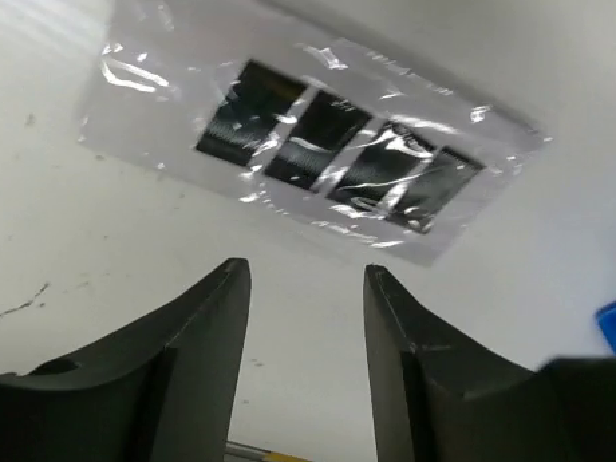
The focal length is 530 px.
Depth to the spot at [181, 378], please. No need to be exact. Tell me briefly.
8 cm from the camera.
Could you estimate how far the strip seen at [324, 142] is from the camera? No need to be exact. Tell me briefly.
Roughly 21 cm.
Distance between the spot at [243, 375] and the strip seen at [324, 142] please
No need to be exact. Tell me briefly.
Somewhere around 16 cm.
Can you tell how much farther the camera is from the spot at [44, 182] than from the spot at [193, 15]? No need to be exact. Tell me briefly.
4 cm, approximately.
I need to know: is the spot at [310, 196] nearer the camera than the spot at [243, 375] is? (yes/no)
Yes.
